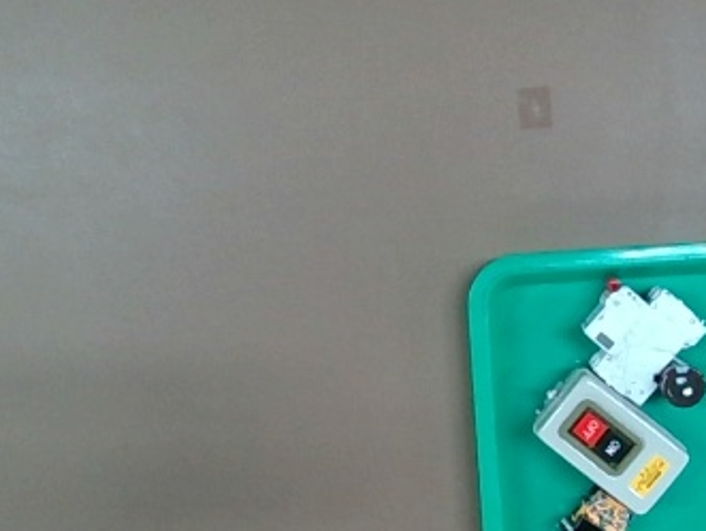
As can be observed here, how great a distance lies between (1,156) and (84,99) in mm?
76

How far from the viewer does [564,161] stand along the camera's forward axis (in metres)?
0.590

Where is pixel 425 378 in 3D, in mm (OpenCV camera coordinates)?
(55, 84, 612)

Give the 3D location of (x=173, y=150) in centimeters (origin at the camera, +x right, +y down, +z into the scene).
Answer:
(-12.8, -8.3, 63.2)

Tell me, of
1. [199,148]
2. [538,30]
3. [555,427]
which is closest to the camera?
[555,427]

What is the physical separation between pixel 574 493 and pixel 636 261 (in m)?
0.178

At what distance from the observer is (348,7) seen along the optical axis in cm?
60.9

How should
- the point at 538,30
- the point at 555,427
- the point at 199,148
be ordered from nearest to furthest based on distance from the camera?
1. the point at 555,427
2. the point at 538,30
3. the point at 199,148

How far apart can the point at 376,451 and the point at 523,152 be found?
0.247 metres

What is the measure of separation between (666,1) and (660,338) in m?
0.242

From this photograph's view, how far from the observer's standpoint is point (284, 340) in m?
0.626

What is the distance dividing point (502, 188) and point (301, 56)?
17.3 centimetres

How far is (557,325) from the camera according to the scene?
1.937ft

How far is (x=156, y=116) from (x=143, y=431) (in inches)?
9.24

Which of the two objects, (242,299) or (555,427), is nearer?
(555,427)

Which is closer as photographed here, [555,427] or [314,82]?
[555,427]

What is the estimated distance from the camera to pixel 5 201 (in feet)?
2.142

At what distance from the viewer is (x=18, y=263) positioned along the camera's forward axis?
0.654 metres

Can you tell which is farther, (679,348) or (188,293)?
(188,293)

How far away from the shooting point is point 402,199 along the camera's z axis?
1.999 feet

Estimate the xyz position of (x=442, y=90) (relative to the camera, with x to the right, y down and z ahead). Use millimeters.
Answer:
(66, -126, 601)

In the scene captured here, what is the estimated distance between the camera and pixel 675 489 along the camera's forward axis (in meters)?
0.587

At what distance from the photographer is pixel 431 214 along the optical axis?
60.6 centimetres
